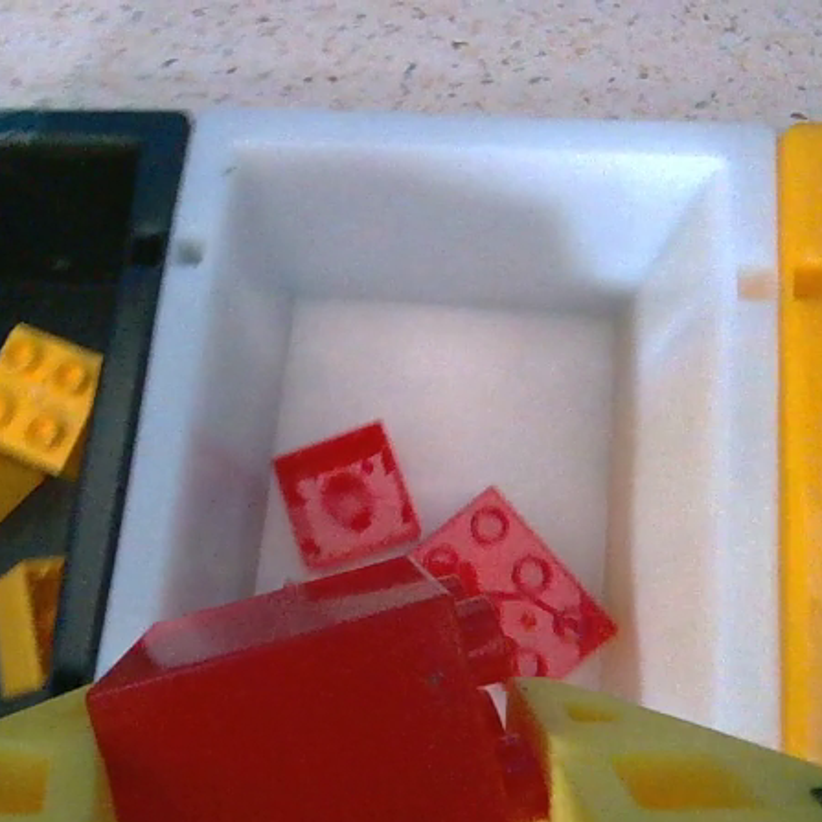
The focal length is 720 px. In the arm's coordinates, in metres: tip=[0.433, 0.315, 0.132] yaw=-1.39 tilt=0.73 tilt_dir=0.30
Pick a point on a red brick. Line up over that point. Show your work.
Red brick: pixel (295, 738)
Going straight down, the gripper lands at: (342, 716)
Error right in the image ≈ -0.003 m
Error up in the image ≈ 0.000 m
Image right, in the arm's axes = (cos(yaw), sin(yaw)) = (cos(-1.39), sin(-1.39)) = (0.180, -0.984)
Image up, in the arm's axes = (-sin(yaw), cos(yaw)) = (0.984, 0.180)
Move = error right × image right + error up × image up = -0.003 × (0.180, -0.984) + 0.000 × (0.984, 0.180) = (-0.001, 0.003) m
Target = tip + move = (0.433, 0.315) + (-0.001, 0.003) = (0.432, 0.318) m
Length of the move = √((-0.001)² + 0.003²) = 0.003 m
Lined up before moving (within 0.02 m)? 0.003 < 0.02, so yes
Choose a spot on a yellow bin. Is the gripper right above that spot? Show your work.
Yellow bin: pixel (811, 368)
Going straight down, the gripper lands at: (342, 716)
Error right in the image ≈ 0.082 m
Error up in the image ≈ 0.056 m
Image right, in the arm's axes = (cos(yaw), sin(yaw)) = (cos(-1.39), sin(-1.39)) = (0.180, -0.984)
Image up, in the arm's axes = (-sin(yaw), cos(yaw)) = (0.984, 0.180)
Move = error right × image right + error up × image up = 0.082 × (0.180, -0.984) + 0.056 × (0.984, 0.180) = (0.070, -0.071) m
Target = tip + move = (0.433, 0.315) + (0.070, -0.071) = (0.503, 0.244) m
Length of the move = √(0.070² + (-0.071)²) = 0.100 m
Lined up (within 0.02 m)? 0.100 ≥ 0.02, so no
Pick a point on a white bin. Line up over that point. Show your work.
White bin: pixel (477, 155)
Going straight down, the gripper lands at: (342, 716)
Error right in the image ≈ 0.026 m
Error up in the image ≈ 0.106 m
Image right, in the arm's axes = (cos(yaw), sin(yaw)) = (cos(-1.39), sin(-1.39)) = (0.180, -0.984)
Image up, in the arm's axes = (-sin(yaw), cos(yaw)) = (0.984, 0.180)
Move = error right × image right + error up × image up = 0.026 × (0.180, -0.984) + 0.106 × (0.984, 0.180) = (0.109, -0.007) m
Target = tip + move = (0.433, 0.315) + (0.109, -0.007) = (0.542, 0.308) m
Length of the move = √(0.109² + (-0.007)²) = 0.109 m
Lined up before moving (within 0.02 m)? 0.109 ≥ 0.02, so no
